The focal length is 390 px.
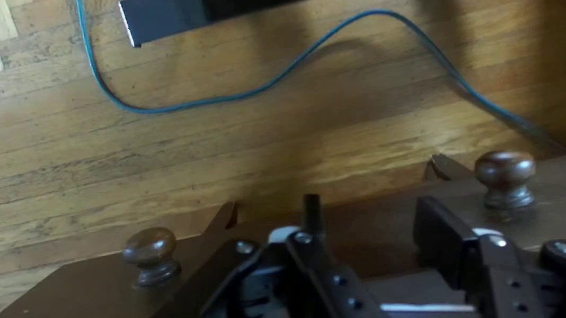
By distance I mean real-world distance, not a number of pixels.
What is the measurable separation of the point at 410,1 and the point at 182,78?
45.6 cm

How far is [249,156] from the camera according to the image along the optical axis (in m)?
0.801

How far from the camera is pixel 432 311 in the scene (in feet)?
0.303

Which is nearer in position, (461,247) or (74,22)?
(461,247)

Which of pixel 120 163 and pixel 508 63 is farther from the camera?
pixel 120 163

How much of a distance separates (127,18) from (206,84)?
0.617 ft

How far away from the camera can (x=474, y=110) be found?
2.458 ft

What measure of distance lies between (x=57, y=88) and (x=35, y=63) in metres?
0.061

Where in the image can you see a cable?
(250, 92)

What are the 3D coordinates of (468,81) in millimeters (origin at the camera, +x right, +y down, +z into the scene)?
(355, -148, 739)

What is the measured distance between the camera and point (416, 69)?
0.741m

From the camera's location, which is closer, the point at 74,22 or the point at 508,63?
the point at 508,63

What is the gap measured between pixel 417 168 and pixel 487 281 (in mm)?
723

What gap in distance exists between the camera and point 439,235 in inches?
5.34

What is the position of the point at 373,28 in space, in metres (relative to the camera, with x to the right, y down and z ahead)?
(0.170, -0.245, 0.731)

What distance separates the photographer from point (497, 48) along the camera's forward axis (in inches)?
28.46

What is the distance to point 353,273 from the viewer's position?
0.098m

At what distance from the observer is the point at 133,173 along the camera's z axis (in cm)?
82.9
